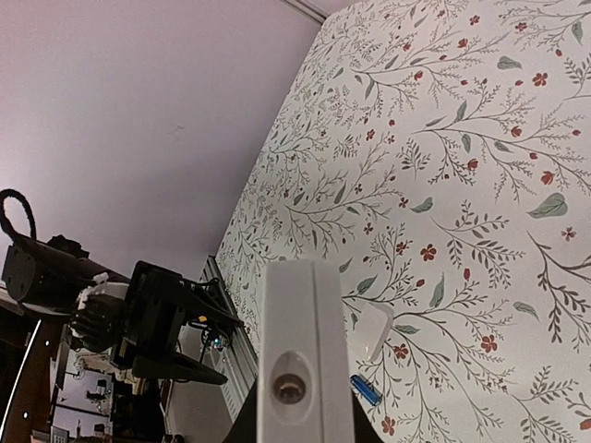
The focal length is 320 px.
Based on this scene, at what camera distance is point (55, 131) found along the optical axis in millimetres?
585

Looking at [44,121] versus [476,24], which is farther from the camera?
[44,121]

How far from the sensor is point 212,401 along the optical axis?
1.817 feet

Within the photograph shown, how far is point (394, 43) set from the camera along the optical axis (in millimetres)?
419

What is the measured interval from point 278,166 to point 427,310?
17.79 inches

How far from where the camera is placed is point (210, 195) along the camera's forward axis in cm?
79.5

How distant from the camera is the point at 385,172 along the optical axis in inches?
14.33

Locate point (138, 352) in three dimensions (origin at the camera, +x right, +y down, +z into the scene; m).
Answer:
(-0.134, 0.110, 0.226)

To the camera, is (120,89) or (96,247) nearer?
(120,89)

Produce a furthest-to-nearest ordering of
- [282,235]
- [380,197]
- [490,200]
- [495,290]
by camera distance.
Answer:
[282,235], [380,197], [490,200], [495,290]

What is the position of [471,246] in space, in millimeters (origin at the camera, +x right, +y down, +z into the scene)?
(149, 22, 241)

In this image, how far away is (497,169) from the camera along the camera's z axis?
0.775 ft

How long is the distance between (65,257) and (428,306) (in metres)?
0.340

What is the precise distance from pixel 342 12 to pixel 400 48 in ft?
1.086

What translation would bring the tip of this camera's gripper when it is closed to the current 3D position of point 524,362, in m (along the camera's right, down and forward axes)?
(0.161, 0.048, 0.075)

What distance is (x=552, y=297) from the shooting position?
167 mm

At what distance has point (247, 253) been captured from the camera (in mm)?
632

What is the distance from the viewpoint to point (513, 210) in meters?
0.214

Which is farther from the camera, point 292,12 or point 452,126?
point 292,12

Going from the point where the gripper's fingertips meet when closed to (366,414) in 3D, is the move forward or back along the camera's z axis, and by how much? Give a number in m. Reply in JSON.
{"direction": "back", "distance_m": 0.029}

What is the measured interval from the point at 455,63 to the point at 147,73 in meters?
0.657

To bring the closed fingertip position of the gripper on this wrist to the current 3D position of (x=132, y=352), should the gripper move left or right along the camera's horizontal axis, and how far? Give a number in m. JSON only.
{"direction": "left", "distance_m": 0.141}

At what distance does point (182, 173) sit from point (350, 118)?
468mm

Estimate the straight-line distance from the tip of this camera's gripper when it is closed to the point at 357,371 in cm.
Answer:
24.0

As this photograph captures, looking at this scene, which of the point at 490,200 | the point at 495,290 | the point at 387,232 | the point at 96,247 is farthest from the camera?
the point at 96,247

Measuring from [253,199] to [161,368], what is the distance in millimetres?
494

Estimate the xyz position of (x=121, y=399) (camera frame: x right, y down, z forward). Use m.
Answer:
(-2.168, 2.203, 3.041)
